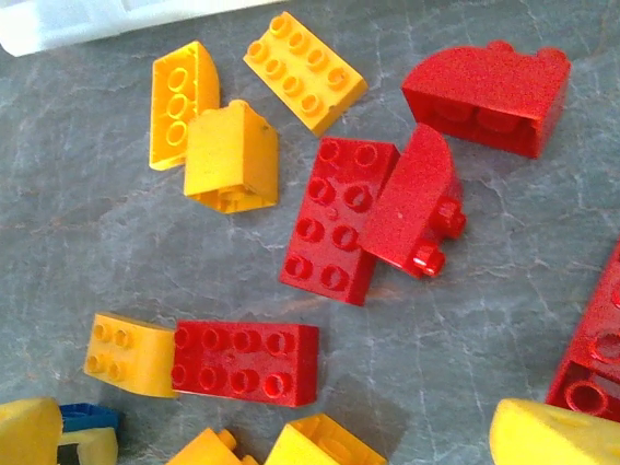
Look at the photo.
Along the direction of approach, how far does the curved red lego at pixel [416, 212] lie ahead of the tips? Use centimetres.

Approximately 6.5 cm.

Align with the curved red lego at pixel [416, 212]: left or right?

Right.

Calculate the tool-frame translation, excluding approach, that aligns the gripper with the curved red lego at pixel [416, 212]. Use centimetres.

Right 4.6 cm, up 2.5 cm.

